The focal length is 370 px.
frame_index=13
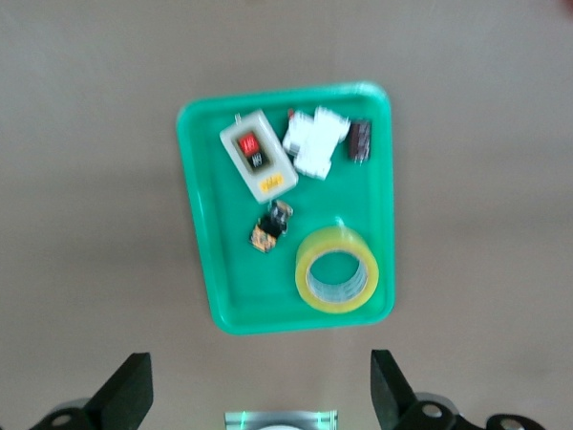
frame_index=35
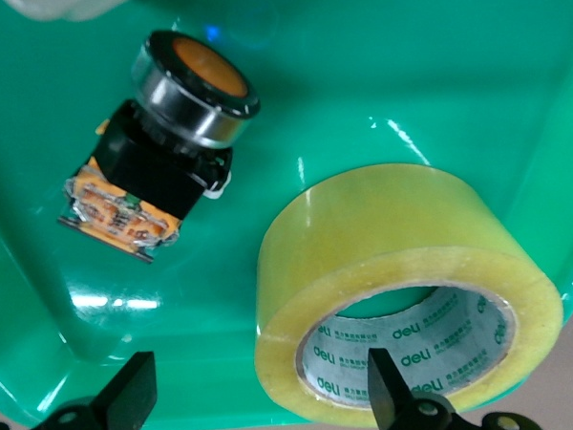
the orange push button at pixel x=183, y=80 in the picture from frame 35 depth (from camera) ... 0.09 meters
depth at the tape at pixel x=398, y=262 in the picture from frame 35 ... 0.11 meters
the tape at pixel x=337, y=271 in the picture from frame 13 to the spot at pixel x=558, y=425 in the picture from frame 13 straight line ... 0.50 meters
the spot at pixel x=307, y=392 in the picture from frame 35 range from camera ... 0.15 meters
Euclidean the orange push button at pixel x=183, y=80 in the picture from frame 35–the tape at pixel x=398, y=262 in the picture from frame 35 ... 0.08 meters
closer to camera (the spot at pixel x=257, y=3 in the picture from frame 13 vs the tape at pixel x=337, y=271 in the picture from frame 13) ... the spot at pixel x=257, y=3 in the picture from frame 13
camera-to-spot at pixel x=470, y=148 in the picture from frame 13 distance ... 0.49 meters
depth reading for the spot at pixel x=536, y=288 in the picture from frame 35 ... 0.12 meters
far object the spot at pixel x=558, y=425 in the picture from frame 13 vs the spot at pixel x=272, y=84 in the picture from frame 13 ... the spot at pixel x=558, y=425 in the picture from frame 13
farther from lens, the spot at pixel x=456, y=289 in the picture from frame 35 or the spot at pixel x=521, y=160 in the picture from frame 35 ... the spot at pixel x=456, y=289 in the picture from frame 35
